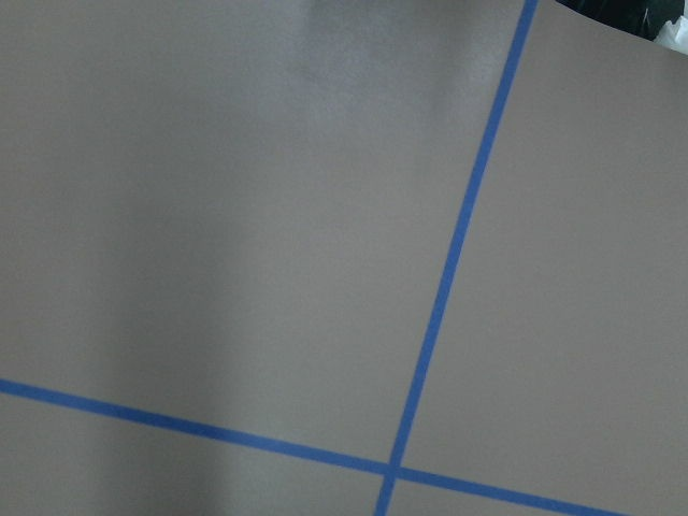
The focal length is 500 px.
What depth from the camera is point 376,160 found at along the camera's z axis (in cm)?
38.8

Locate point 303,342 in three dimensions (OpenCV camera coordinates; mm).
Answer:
(-32, 67, 386)

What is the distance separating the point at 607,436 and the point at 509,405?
0.097 m

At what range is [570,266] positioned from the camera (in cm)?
41.6

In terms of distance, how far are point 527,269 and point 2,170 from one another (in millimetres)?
404

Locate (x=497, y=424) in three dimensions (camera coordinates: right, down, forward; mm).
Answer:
(127, 139, 411)

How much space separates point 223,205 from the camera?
37.3 cm

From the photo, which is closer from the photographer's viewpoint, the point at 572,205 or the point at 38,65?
the point at 38,65

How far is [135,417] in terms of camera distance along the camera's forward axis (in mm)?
369

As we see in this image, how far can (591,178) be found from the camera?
0.416 meters

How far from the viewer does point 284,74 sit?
37.6 cm

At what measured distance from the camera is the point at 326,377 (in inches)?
15.31

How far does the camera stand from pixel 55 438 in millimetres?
361

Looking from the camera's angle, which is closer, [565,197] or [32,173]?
[32,173]

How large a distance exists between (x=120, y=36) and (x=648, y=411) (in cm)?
52.5

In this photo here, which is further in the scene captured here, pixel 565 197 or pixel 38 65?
pixel 565 197

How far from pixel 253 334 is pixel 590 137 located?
32.1 cm

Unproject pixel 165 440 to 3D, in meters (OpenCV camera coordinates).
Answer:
(-0.135, 0.138, 0.373)

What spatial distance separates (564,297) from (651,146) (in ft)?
0.492

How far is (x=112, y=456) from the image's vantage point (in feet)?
1.205

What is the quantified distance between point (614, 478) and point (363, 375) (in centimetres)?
24.3
